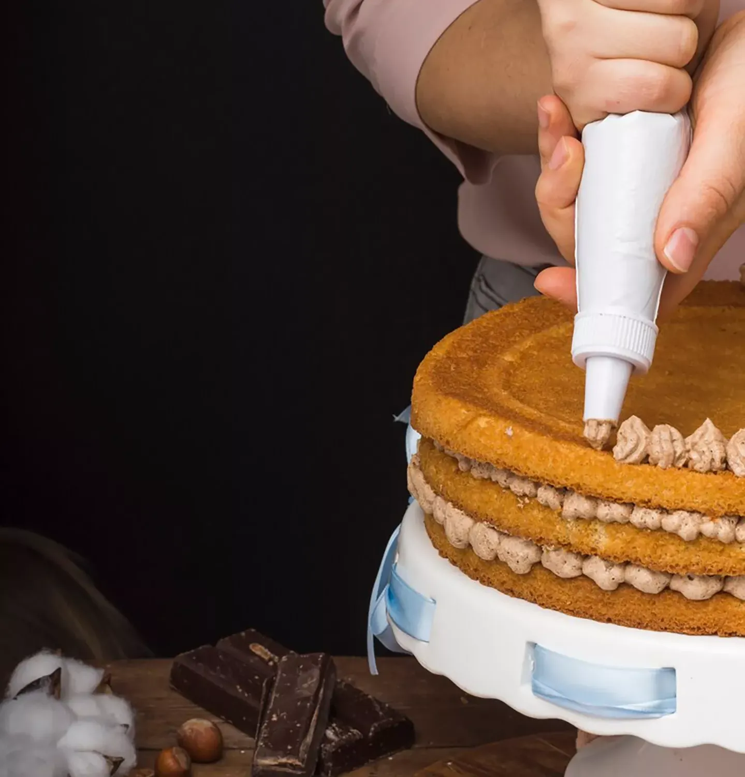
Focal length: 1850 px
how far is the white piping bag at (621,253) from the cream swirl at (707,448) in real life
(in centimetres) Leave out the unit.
8.4
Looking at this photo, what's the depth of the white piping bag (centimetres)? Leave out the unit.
71.8
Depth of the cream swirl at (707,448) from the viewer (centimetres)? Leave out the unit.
72.5
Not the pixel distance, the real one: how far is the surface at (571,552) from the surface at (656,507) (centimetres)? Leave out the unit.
4.3
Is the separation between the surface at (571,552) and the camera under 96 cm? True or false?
true
